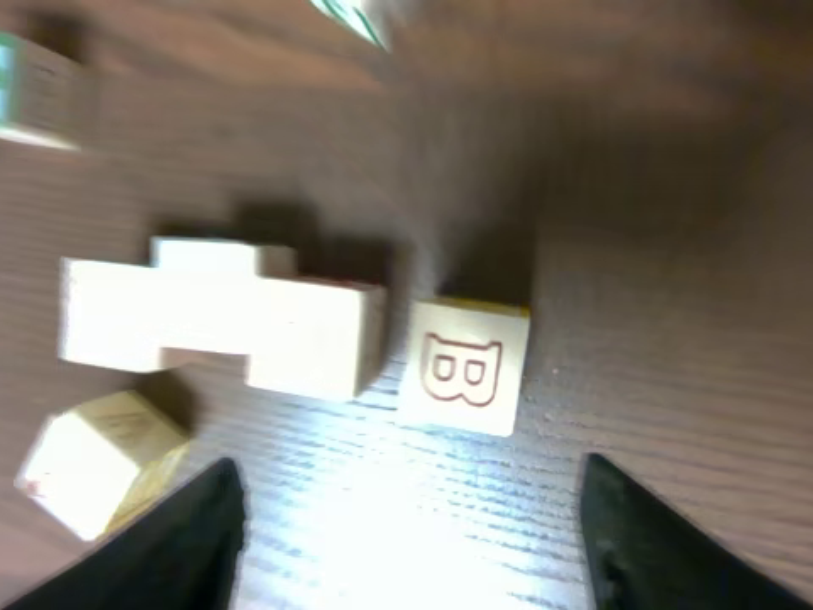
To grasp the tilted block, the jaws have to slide left.
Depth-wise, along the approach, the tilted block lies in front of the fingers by 55 mm.
